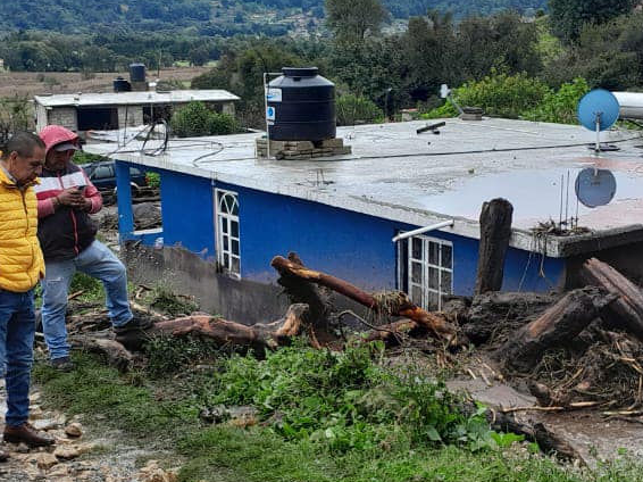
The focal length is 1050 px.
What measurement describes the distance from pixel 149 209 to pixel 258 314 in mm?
5898

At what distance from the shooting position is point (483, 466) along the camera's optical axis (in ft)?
17.6

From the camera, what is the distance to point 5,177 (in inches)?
240

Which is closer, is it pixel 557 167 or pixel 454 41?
pixel 557 167

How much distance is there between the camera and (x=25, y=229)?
612 centimetres

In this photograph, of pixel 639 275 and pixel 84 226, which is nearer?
pixel 84 226

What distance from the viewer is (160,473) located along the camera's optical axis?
5.56m

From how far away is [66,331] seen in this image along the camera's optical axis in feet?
26.7

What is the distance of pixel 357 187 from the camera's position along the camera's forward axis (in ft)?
44.8

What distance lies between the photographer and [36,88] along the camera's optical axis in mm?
77016

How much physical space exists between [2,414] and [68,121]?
3801 centimetres

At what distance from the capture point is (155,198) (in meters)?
21.8

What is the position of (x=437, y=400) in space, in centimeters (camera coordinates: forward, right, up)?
(616, 69, -94)

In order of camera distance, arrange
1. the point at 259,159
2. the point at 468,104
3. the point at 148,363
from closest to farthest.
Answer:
the point at 148,363 < the point at 259,159 < the point at 468,104

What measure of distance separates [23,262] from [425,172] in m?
9.56

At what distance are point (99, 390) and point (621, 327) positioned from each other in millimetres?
4194

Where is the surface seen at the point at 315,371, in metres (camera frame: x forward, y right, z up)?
(6.89, -0.04, -0.85)

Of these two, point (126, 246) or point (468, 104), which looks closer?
point (126, 246)

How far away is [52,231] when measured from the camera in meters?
7.75

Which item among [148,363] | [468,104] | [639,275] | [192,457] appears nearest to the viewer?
[192,457]

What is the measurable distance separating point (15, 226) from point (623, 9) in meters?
64.2

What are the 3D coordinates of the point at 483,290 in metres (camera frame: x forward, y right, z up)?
(9.98, 1.55, -0.47)

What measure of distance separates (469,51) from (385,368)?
44538 mm
